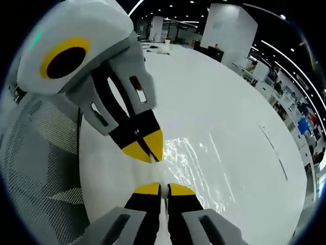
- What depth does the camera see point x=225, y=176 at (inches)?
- About 7.0 in from the camera.
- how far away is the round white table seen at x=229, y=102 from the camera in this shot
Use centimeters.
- 35.8 cm or so.
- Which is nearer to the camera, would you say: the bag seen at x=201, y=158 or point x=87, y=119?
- Pretty sure it's point x=87, y=119.
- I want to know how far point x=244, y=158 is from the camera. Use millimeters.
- 208 mm from the camera.
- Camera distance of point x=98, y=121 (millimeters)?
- Depth: 94 mm.
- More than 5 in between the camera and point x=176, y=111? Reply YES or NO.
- YES
